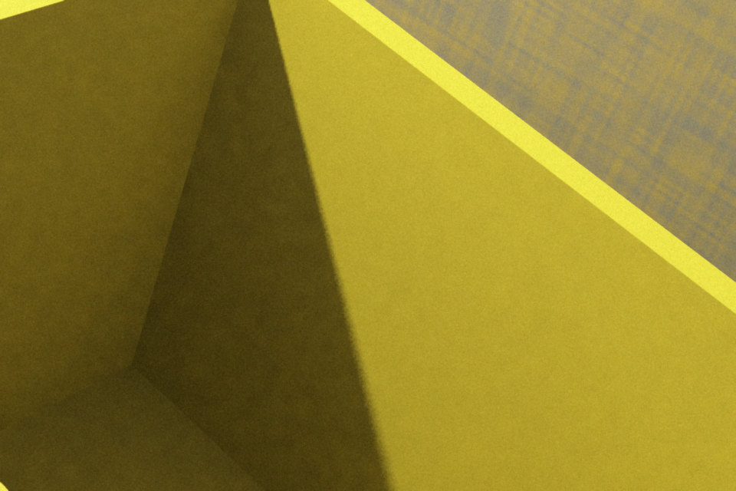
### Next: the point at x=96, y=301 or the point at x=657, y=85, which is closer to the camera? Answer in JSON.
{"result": "point at x=96, y=301"}

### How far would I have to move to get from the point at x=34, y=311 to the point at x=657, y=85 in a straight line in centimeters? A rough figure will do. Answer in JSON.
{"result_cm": 48}

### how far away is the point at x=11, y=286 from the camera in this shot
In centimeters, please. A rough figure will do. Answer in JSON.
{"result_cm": 50}

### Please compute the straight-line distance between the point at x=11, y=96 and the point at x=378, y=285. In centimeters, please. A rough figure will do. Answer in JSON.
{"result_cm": 12}

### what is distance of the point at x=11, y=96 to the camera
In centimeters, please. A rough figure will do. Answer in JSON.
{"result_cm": 44}

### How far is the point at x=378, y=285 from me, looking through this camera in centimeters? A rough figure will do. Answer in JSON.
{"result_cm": 49}

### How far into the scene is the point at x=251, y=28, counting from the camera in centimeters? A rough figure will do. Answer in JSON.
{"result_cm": 49}

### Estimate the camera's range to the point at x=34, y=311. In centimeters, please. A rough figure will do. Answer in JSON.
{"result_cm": 51}

